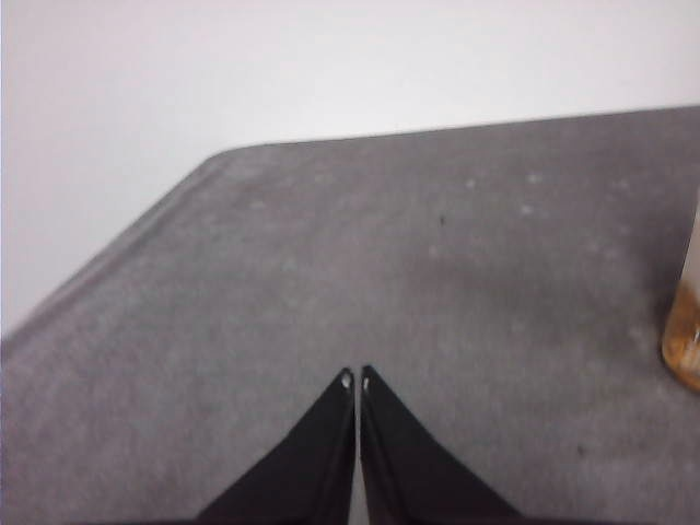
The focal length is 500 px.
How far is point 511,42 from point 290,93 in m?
0.297

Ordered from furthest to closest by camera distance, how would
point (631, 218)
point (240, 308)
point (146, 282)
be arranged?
point (146, 282) → point (631, 218) → point (240, 308)

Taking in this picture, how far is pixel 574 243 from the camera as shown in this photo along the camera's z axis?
0.401m

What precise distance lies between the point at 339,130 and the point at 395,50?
131mm

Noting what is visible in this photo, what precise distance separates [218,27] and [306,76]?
133 millimetres

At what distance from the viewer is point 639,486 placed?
22.6 cm

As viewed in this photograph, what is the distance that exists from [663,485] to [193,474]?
0.756 ft

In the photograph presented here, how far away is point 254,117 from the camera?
722 mm

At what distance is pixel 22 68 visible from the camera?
0.725 m

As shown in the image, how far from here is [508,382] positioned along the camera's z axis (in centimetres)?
28.9

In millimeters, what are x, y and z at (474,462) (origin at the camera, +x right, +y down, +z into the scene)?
(58, 99, 249)

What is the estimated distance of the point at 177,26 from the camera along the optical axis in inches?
26.78

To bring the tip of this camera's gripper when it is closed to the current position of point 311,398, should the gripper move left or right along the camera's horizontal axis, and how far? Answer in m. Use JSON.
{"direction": "left", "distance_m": 0.029}

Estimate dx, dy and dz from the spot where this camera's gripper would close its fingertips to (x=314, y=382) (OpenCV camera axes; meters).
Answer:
(-0.028, 0.045, 0.188)

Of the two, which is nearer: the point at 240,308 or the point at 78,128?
the point at 240,308

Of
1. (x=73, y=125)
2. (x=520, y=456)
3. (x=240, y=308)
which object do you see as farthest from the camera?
(x=73, y=125)

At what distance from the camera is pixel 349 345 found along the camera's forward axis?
0.336m

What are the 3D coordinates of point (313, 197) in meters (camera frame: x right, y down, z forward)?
(-0.051, -0.074, 0.560)

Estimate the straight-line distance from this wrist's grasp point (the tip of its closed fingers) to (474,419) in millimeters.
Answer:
169

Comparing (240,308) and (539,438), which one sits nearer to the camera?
(539,438)

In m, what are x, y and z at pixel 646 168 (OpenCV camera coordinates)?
(0.285, -0.093, 0.494)

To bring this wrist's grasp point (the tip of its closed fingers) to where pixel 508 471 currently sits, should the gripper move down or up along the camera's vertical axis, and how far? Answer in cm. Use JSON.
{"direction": "down", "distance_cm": 7.1}

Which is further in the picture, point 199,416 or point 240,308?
point 240,308

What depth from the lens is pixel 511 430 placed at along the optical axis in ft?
0.857

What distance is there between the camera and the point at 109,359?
36.2 centimetres

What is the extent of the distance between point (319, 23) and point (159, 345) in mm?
477

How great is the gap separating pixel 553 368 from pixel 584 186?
0.256 m
